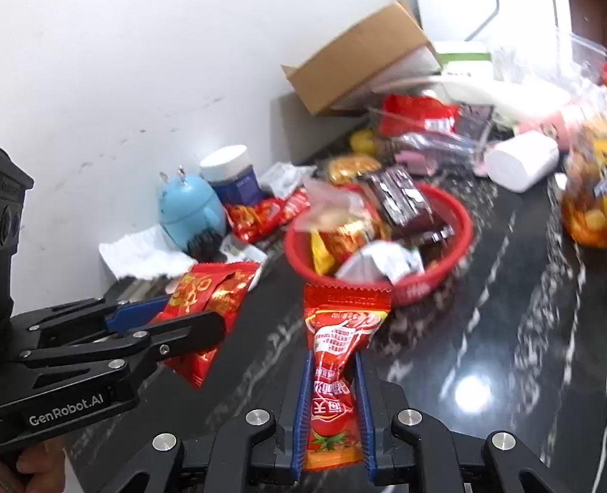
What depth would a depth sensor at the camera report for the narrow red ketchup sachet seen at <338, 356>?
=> 0.110 meters.
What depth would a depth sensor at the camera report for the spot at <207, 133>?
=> 0.453 meters.
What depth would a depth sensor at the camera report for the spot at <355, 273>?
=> 0.247 meters.
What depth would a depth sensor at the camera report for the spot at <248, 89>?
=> 0.491 meters.
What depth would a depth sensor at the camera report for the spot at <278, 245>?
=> 0.399 meters.
